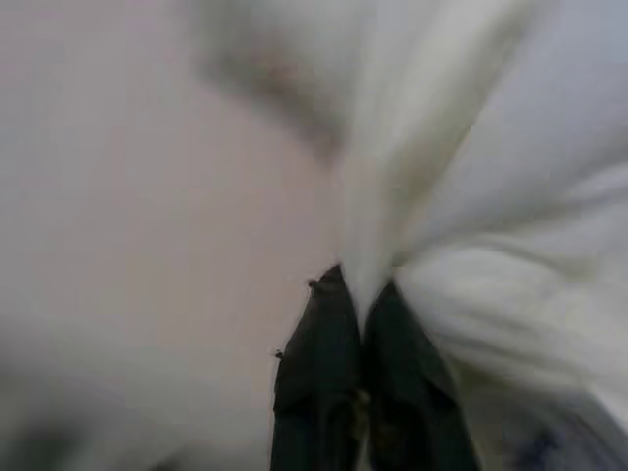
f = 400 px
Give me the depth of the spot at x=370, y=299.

3.1 inches

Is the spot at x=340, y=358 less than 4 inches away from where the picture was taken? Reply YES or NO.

YES

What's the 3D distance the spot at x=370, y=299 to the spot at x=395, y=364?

0.5 inches

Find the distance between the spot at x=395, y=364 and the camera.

2.7 inches

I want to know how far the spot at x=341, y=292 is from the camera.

3.1 inches

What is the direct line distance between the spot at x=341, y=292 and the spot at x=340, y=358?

0.5 inches

